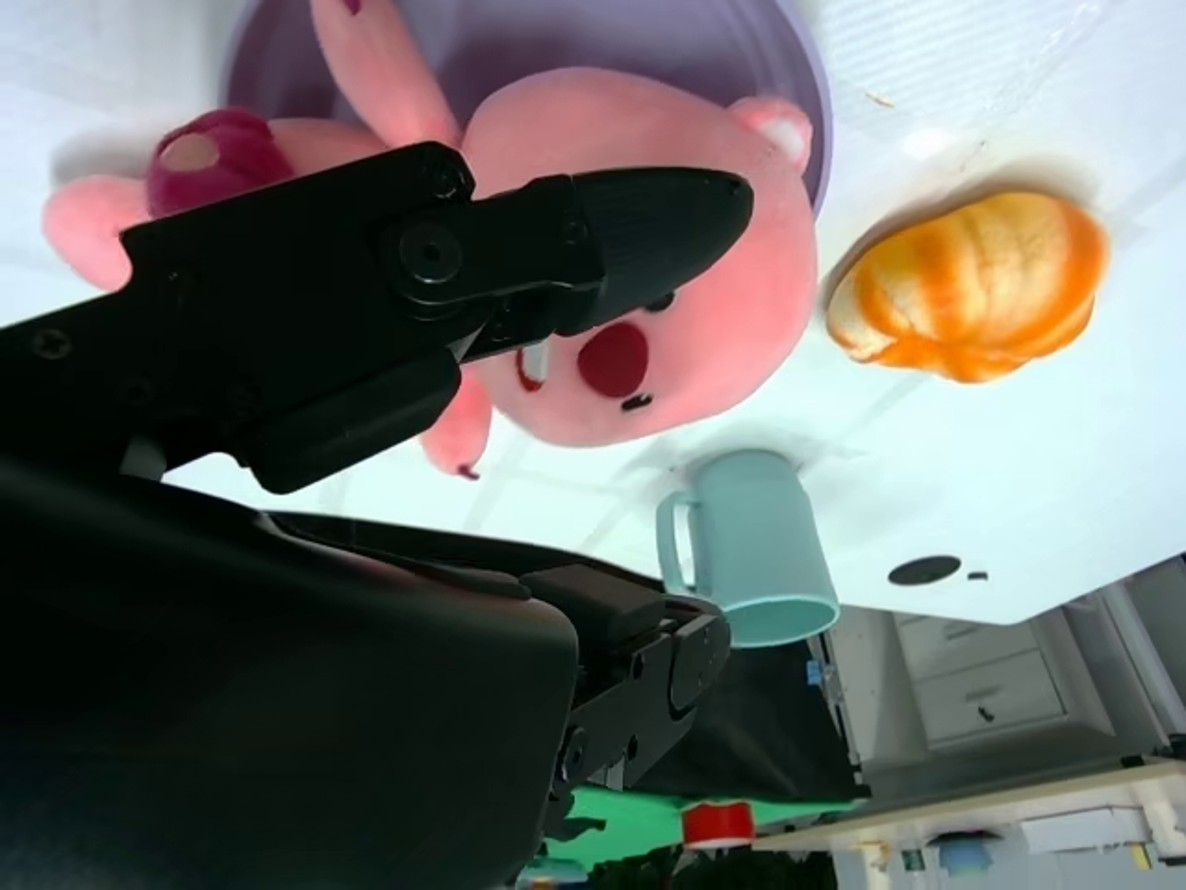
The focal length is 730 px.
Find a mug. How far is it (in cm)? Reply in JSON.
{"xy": [749, 540], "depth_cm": 39.6}
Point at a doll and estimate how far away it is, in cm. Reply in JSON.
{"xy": [732, 306], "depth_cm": 19.6}
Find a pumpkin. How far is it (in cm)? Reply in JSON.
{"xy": [973, 279], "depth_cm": 27.3}
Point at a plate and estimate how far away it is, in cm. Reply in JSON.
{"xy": [807, 95], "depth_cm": 22.4}
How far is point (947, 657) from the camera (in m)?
1.78
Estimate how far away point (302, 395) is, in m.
0.08
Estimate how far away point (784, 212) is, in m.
0.20
